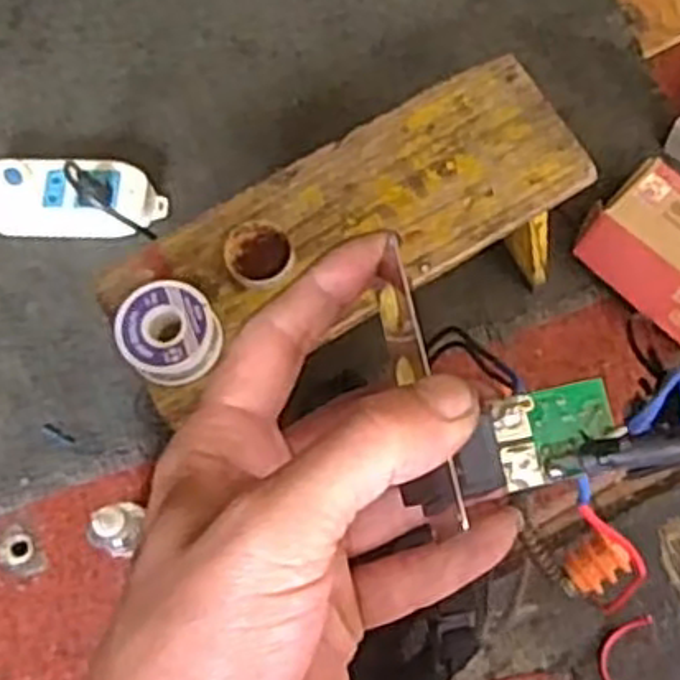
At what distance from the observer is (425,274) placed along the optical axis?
23.01 inches

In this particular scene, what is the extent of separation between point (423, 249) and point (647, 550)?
347 millimetres

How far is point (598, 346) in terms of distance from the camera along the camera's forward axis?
0.76 meters

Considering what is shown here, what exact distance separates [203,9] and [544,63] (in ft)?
1.01

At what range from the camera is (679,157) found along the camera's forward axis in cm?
79.6

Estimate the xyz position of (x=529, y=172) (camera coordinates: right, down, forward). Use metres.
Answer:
(0.122, -0.106, 0.602)

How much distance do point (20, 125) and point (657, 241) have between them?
1.804 ft

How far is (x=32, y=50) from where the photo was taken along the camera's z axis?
0.89 m

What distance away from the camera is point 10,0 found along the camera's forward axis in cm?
90.8

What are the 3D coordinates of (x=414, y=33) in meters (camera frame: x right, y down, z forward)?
(0.069, -0.274, 0.862)

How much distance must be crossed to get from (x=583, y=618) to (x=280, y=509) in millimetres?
593

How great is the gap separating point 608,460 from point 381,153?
0.41m

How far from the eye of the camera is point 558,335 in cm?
76.2

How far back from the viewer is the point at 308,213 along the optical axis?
0.60 meters

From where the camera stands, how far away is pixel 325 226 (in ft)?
1.96

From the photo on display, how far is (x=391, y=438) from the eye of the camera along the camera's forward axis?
218 millimetres

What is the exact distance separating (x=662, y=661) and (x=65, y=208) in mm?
597

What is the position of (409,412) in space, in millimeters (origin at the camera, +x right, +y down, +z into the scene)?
(17, 17, 223)
